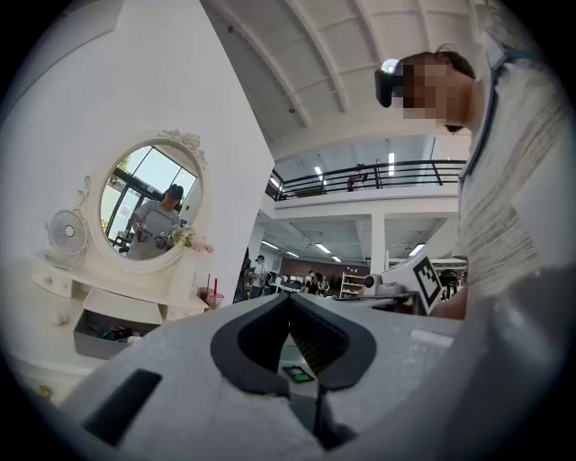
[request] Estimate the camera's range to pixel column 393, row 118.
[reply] About 292.3 centimetres.
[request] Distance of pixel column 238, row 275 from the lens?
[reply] About 88.1 centimetres.
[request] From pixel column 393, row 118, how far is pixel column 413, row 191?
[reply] About 301.0 centimetres.
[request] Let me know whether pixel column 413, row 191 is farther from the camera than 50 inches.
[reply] Yes.
